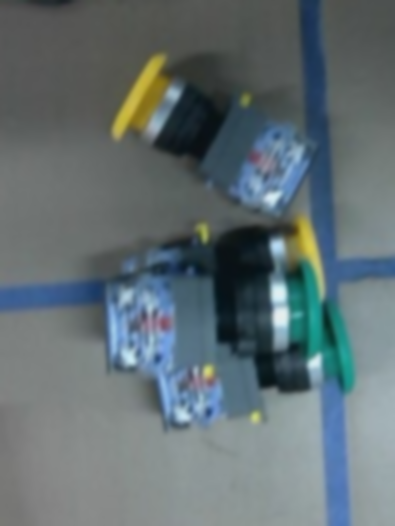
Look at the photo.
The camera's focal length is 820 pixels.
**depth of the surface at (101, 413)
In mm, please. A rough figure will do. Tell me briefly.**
Around 355 mm.

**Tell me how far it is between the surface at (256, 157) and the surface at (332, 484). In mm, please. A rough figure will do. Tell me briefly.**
It's about 146 mm.

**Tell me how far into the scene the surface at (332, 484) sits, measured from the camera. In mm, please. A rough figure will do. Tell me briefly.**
Its depth is about 360 mm.

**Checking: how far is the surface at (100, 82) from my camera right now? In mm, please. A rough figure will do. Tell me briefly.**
It's 350 mm away.

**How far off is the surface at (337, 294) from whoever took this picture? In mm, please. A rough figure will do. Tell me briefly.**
The surface at (337, 294) sits about 357 mm away.

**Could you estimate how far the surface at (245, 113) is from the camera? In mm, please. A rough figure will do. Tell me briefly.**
Looks like 322 mm.

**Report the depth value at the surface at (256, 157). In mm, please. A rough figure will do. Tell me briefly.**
Somewhere near 325 mm.

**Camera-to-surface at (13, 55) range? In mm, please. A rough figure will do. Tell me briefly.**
I'd say 348 mm.

